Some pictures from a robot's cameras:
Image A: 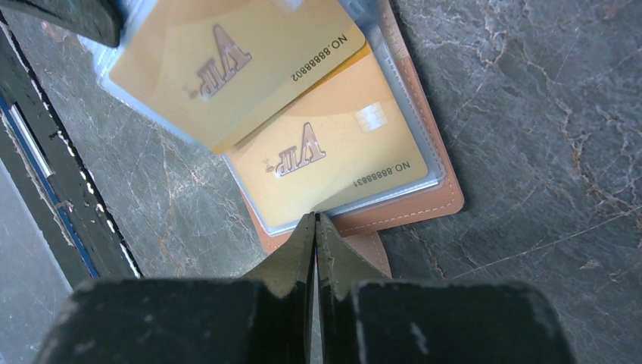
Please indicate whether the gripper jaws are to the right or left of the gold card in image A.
right
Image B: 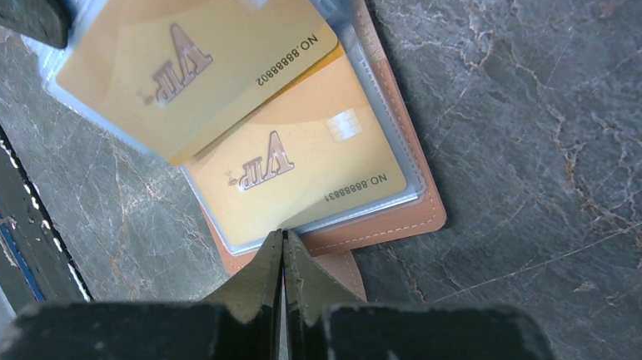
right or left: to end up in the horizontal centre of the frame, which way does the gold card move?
right
